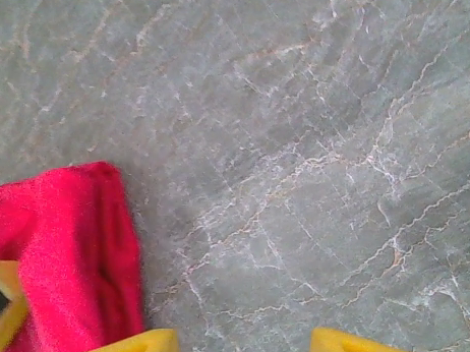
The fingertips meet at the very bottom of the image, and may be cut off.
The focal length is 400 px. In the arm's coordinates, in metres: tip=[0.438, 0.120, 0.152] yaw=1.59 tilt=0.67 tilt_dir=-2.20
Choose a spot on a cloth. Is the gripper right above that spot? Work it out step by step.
Cloth: at (60, 221)
Where the gripper would land: (381, 250)
Offset right in the picture ≈ -0.184 m
Offset up in the picture ≈ 0.011 m
Picture right, in the arm's axes = (cos(yaw), sin(yaw)) = (cos(1.59), sin(1.59)) = (-0.019, 1.000)
Picture up, in the arm's axes = (-sin(yaw), cos(yaw)) = (-1.000, -0.019)
Move = offset right × picture right + offset up × picture up = -0.184 × (-0.019, 1.000) + 0.011 × (-1.000, -0.019) = (-0.008, -0.184) m
Target = tip + move = (0.438, 0.120) + (-0.008, -0.184) = (0.430, -0.064) m
Length of the move = √((-0.008)² + (-0.184)²) = 0.184 m
Lined up (within 0.02 m)? 0.184 ≥ 0.02, so no
